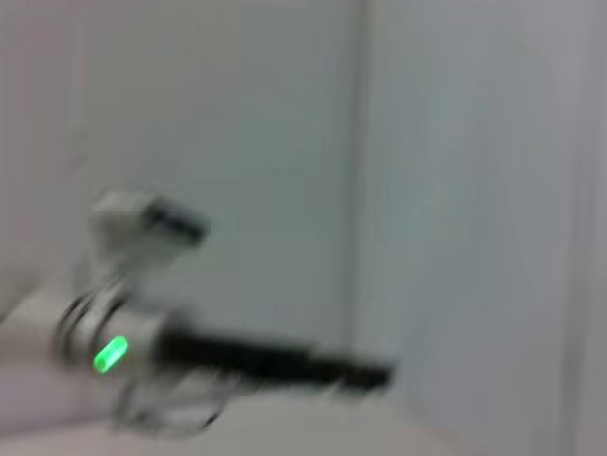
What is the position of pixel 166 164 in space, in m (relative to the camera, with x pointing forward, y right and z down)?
(0.744, -0.174, -0.081)

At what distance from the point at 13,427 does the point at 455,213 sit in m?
0.576

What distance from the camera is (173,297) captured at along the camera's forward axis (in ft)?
2.519

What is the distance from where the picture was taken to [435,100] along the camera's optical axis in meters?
0.661

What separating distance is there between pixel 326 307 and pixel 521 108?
42.5cm

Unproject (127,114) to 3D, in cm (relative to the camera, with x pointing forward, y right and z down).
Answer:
(71.8, -21.4, -13.9)

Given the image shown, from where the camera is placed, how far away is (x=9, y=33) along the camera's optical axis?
2.168 feet

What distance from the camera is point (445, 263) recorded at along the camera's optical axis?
64.4 centimetres

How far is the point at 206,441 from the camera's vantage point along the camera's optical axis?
2.226 feet

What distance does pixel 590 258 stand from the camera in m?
0.450

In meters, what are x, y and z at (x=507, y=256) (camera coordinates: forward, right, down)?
(0.546, 0.190, 0.027)

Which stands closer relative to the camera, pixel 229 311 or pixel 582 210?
pixel 582 210

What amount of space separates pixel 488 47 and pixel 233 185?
1.199 ft

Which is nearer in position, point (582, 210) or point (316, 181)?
point (582, 210)

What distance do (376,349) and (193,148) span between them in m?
0.368

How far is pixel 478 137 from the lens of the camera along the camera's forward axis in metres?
0.587

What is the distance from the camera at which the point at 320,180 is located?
2.717ft

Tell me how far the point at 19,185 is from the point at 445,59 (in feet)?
1.652

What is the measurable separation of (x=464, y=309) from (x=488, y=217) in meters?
0.105

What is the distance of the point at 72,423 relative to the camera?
0.731m

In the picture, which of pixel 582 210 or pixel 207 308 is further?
pixel 207 308
